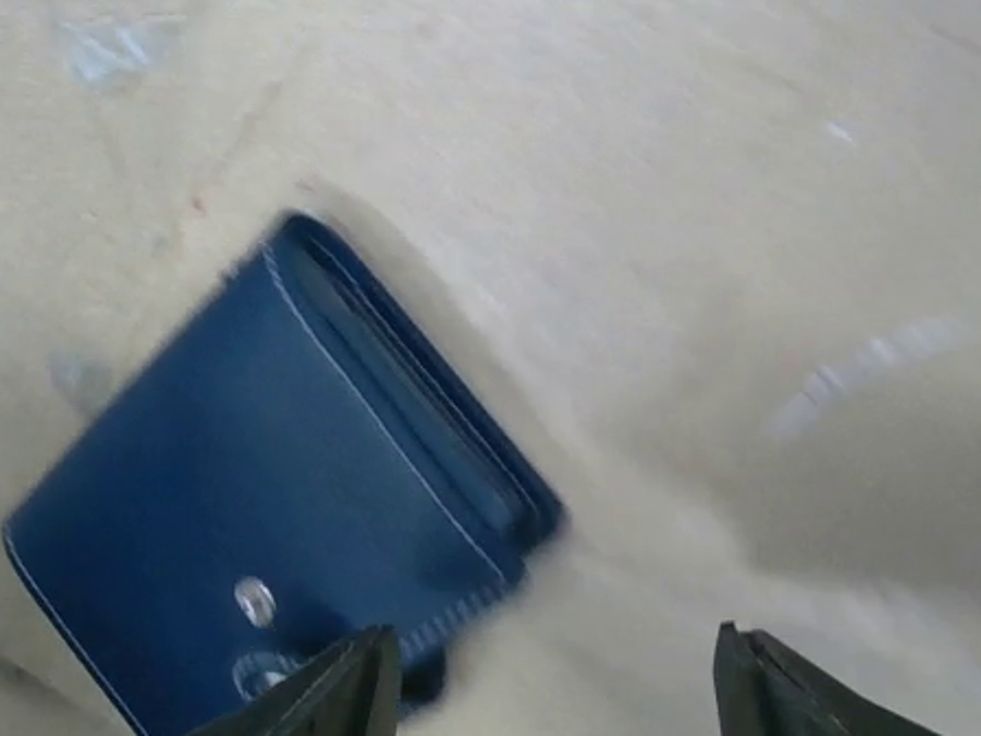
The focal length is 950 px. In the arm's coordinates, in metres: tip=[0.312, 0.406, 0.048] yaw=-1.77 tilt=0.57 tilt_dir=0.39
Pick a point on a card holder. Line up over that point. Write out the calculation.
Card holder: pixel (292, 500)
Going straight down, the gripper lands at: (619, 589)
Gap right in the image ≈ -0.057 m
Gap up in the image ≈ 0.018 m
Image right, in the arm's axes = (cos(yaw), sin(yaw)) = (cos(-1.77), sin(-1.77)) = (-0.198, -0.980)
Image up, in the arm's axes = (-sin(yaw), cos(yaw)) = (0.980, -0.198)
Move = gap right × image right + gap up × image up = -0.057 × (-0.198, -0.980) + 0.018 × (0.980, -0.198) = (0.029, 0.052) m
New position = tip + move = (0.312, 0.406) + (0.029, 0.052) = (0.341, 0.458) m
Length of the move = √(0.029² + 0.052²) = 0.060 m
Lined up before moving (within 0.02 m)? 0.060 ≥ 0.02, so no
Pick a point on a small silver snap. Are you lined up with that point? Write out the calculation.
Small silver snap: pixel (255, 599)
Going straight down, the gripper lands at: (619, 589)
Gap right in the image ≈ -0.068 m
Gap up in the image ≈ -0.003 m
Image right, in the arm's axes = (cos(yaw), sin(yaw)) = (cos(-1.77), sin(-1.77)) = (-0.198, -0.980)
Image up, in the arm's axes = (-sin(yaw), cos(yaw)) = (0.980, -0.198)
Move = gap right × image right + gap up × image up = -0.068 × (-0.198, -0.980) + (-0.003) × (0.980, -0.198) = (0.011, 0.067) m
New position = tip + move = (0.312, 0.406) + (0.011, 0.067) = (0.323, 0.473) m
Length of the move = √(0.011² + 0.067²) = 0.068 m
Lined up (within 0.02 m)? 0.068 ≥ 0.02, so no
